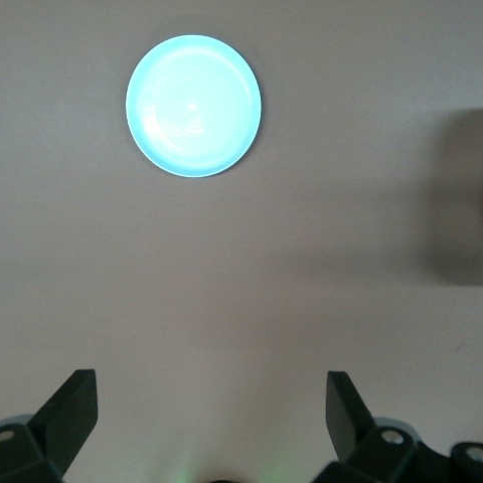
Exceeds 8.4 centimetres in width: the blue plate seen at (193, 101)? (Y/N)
Y
